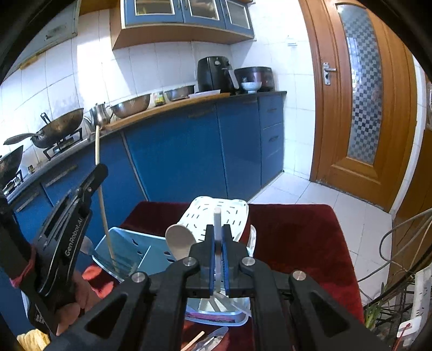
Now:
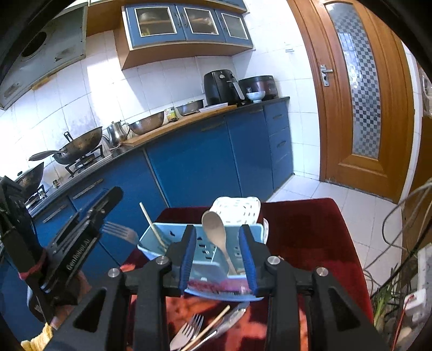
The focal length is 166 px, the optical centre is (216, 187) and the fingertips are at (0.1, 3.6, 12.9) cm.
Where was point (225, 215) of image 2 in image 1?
[204, 220]
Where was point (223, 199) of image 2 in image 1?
[203, 199]
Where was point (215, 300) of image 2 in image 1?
[188, 322]
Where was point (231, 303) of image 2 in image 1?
[206, 327]
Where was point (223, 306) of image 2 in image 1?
[197, 331]
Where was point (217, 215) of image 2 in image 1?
[186, 227]
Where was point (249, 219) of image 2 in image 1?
[235, 228]
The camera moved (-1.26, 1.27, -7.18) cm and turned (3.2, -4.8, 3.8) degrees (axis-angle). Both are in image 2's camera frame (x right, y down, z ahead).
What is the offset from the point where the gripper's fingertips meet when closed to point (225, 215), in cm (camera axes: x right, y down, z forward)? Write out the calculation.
Match in image 1: (204, 220)
Lens distortion: small
With the camera's turn undone = (204, 220) rotated by (-3.2, 4.8, -3.8) degrees = (220, 230)
Disparity in y = 230 - 215 = 15 px
Pixels from centre = 230 - 187 = 43 px
Depth = (focal length * move down - pixels from centre * move ahead) / disparity = (166 * 1.27 - 43 * (-7.18)) / 15 = (210.82 - (-308.74)) / 15 = 519.56 / 15 = 34.6 cm
Right of the camera = (x - centre x) * depth / focal length = (225 - 216) * 34.6 / 166 = 1.9 cm
Down from the camera = (y - centre y) * depth / focal length = (215 - 187) * 34.6 / 166 = 5.8 cm
From the fingertips = (right, down, depth) - fingertips = (1.9, 5.8, 34.6) - (0.1, 3.6, 12.9) = (1.8, 2.2, 21.7) cm
Would the fingertips close on that exact spot? no
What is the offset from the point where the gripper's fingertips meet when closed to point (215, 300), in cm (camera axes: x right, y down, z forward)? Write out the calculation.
Match in image 1: (188, 322)
Lens distortion: too large to triangulate
Estimated depth ≈ 25.7 cm
Right of the camera ≈ -0.2 cm
Down from the camera ≈ 21.0 cm
From the fingertips = (right, down, depth) - fingertips = (-0.2, 21.0, 25.7) - (0.1, 3.6, 12.9) = (-0.3, 17.4, 12.8) cm
Would the fingertips close on that exact spot? no
